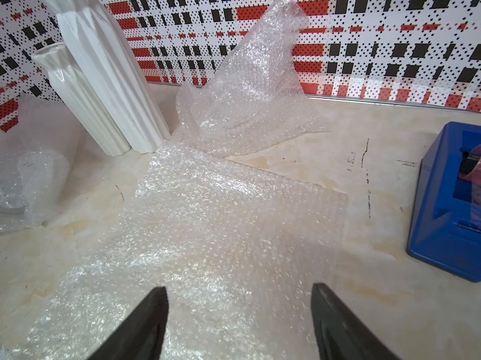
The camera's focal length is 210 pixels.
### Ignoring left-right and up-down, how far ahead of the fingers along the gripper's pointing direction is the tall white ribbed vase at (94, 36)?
About 26.9 cm.

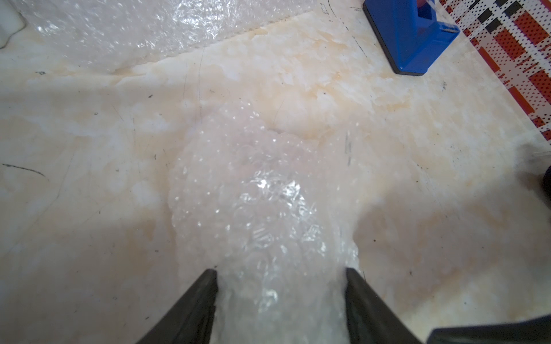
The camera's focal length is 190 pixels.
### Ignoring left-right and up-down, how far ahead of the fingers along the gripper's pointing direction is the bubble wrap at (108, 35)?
About 9.3 cm.

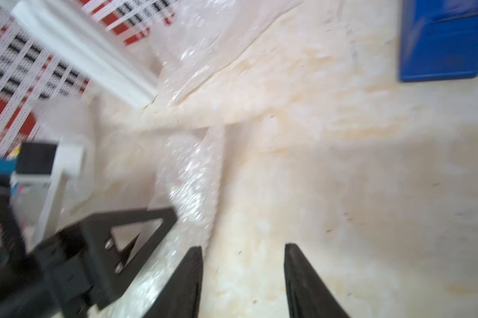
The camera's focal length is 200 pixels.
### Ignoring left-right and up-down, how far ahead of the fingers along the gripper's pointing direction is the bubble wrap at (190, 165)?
About 13.7 cm.

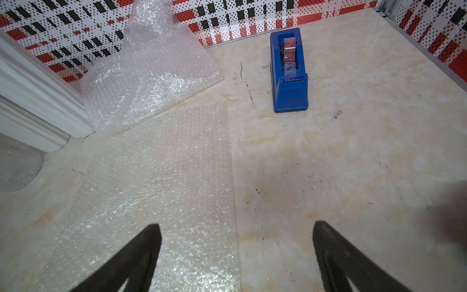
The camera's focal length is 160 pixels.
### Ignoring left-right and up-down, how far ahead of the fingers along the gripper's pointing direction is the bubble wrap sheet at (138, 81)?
About 30.9 cm.

